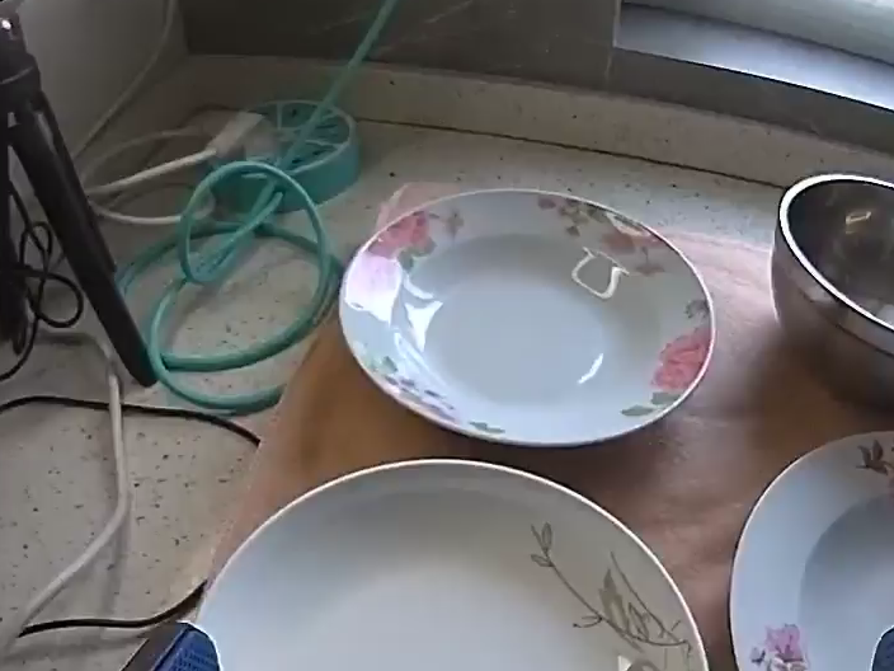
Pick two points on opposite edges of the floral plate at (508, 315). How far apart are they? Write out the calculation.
Actual size ≈ 17.7 cm
Opposite edges: (341, 291), (711, 344)
Size in the image = √((711 - 341)² + (344 - 291)²) = 374 px
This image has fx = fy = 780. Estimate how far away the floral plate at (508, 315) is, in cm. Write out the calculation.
Depth = focal length × actual size / size in the image = 780 × 17.7 / 374 = 36.9 cm
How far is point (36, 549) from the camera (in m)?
0.32
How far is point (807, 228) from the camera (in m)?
0.40
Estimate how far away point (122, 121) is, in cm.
49.8
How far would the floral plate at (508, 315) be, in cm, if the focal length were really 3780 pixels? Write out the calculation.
Depth = focal length × actual size / size in the image = 3780 × 17.7 / 374 = 178.9 cm
